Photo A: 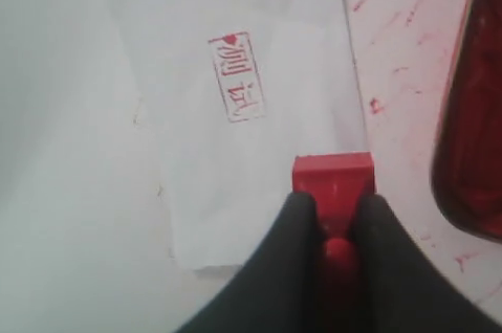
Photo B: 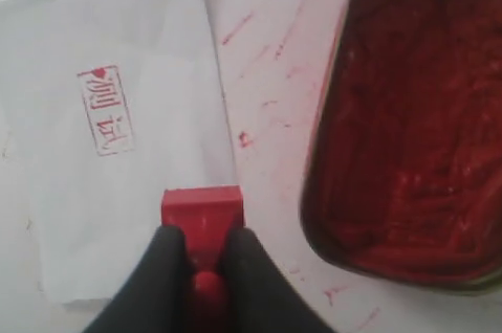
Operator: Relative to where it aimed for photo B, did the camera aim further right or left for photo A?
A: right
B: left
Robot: B
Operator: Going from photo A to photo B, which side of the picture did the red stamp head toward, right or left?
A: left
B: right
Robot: A
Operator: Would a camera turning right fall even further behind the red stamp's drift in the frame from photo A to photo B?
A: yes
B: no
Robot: A
